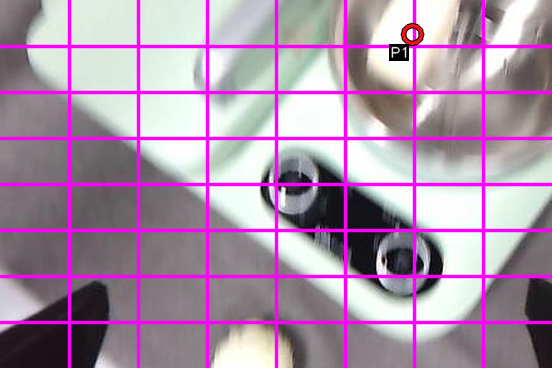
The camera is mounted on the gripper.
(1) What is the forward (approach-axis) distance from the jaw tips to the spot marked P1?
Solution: 22 cm
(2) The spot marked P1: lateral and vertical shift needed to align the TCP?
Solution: right 5 cm, then up 2 cm
